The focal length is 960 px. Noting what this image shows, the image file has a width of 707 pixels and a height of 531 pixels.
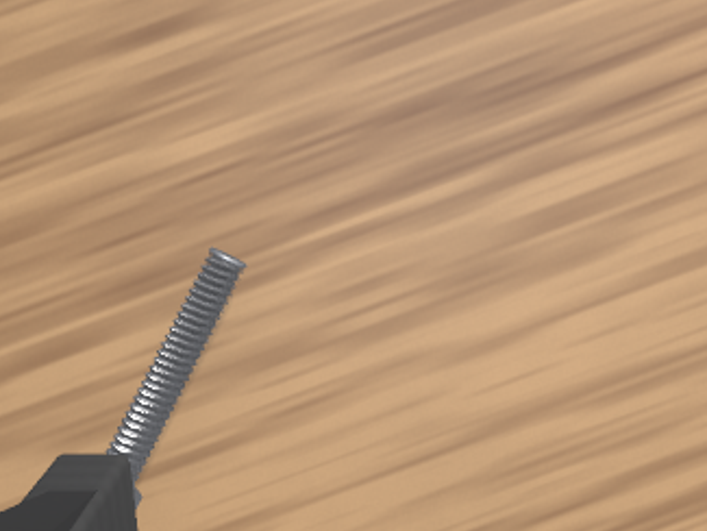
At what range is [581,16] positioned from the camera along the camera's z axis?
0.615 feet

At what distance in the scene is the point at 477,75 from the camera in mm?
189

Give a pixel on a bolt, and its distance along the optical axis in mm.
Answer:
(175, 362), 183 mm

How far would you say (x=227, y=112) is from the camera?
19.2cm

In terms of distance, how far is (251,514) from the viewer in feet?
0.627

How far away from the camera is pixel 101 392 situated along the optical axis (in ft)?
0.634

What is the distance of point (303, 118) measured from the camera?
0.626 feet
